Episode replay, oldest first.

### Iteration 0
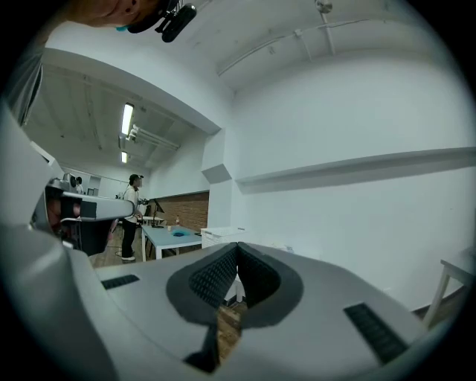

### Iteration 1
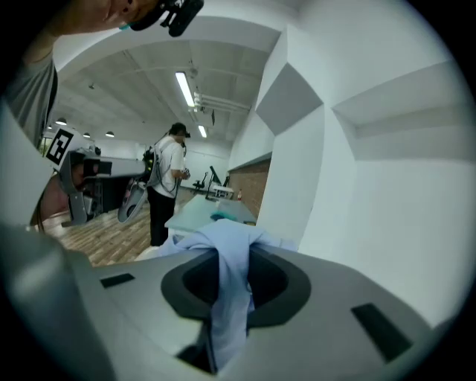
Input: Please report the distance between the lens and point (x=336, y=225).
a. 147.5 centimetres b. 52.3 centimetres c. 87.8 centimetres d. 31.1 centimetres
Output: d
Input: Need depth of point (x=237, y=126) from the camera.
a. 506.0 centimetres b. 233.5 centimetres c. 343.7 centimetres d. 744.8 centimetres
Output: c
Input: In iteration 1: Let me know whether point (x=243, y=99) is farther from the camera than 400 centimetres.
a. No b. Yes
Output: a
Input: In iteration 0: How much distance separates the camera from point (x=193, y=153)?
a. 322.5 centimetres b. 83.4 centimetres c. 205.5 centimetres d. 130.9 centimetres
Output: c
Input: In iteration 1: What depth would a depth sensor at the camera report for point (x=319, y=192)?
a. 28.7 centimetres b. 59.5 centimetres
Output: a
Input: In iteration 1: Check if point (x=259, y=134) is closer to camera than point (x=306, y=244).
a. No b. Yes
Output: a
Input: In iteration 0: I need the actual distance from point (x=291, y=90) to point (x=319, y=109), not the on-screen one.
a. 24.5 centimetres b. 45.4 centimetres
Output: b
